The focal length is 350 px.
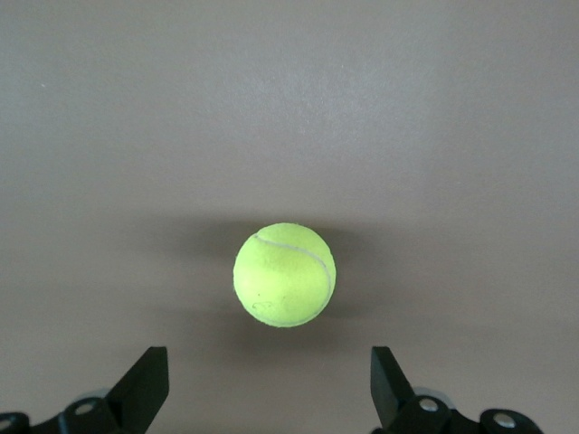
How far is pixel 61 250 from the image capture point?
10.23 inches

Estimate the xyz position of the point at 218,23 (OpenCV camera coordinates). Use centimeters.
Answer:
(-5.0, -13.3, 23.4)

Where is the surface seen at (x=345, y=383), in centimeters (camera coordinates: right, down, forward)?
(4.1, 12.7, 27.3)

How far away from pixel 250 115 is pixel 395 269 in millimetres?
153

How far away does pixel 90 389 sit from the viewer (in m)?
0.277

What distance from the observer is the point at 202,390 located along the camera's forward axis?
10.85 inches

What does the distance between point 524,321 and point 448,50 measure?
206mm

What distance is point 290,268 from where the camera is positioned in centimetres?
20.7

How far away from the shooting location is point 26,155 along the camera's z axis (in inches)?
9.82

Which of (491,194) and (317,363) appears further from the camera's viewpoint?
(317,363)

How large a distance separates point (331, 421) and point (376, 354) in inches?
6.86

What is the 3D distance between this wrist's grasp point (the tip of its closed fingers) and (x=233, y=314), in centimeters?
10.7

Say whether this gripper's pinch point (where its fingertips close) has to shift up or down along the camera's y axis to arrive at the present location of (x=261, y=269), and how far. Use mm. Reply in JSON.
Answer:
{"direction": "up", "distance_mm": 33}

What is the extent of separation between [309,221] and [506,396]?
208mm

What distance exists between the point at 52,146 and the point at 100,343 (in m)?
0.152

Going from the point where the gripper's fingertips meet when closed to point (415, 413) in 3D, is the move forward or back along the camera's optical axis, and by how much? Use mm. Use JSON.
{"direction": "back", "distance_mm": 63}

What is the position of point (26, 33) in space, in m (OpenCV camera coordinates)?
(-0.180, -0.128, 0.237)

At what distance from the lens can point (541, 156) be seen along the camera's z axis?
244mm

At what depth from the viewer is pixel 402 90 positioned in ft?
0.783

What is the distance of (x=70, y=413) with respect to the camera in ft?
0.334

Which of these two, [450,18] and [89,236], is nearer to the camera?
[450,18]

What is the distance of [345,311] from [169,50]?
22.4cm

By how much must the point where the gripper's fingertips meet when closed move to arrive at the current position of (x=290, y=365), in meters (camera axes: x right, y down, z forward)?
(0.009, 0.050, 0.107)

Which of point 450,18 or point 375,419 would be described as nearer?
point 450,18

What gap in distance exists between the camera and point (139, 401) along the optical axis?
123 millimetres
